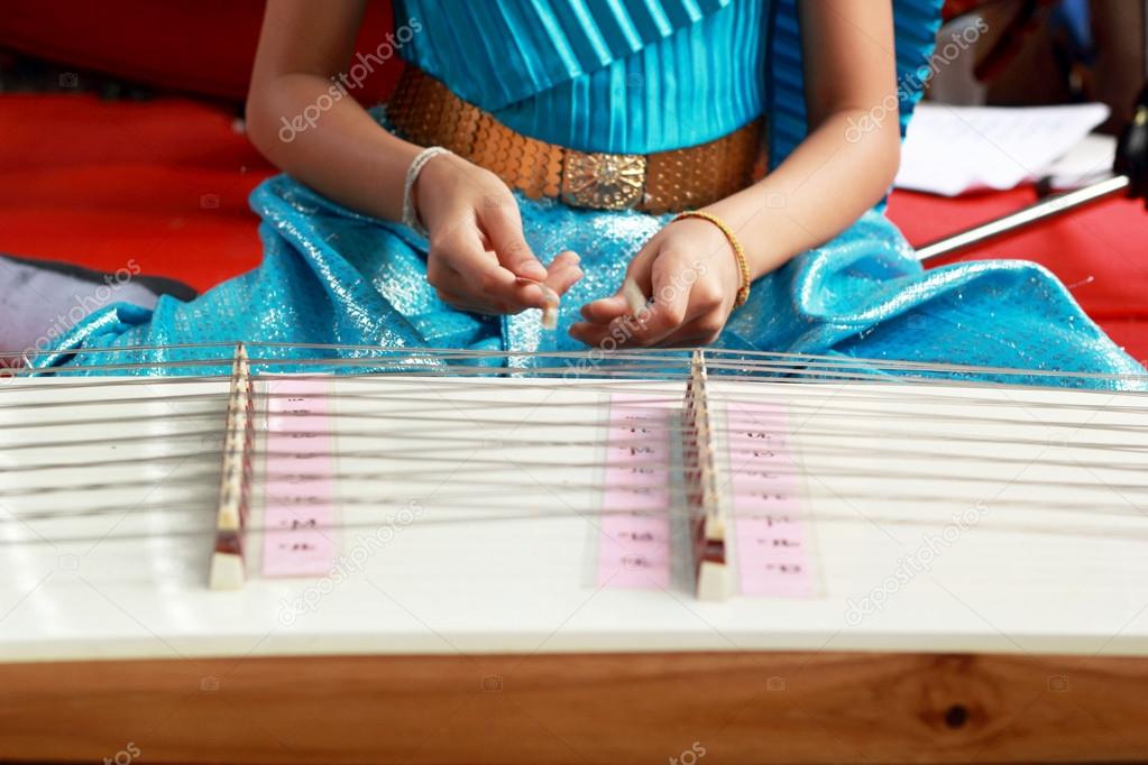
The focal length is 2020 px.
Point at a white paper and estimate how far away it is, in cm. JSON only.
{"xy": [989, 145], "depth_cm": 217.2}
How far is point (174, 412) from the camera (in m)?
1.18
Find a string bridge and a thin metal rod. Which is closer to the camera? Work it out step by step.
String bridge: at (703, 487), depth: about 109.7 cm
Thin metal rod: at (1025, 217), depth: about 179.7 cm
Depths: 109.7 < 179.7
Answer: string bridge
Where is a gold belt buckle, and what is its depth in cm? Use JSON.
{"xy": [603, 181], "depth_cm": 151.7}
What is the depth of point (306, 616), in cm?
103.7
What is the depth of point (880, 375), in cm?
127.6
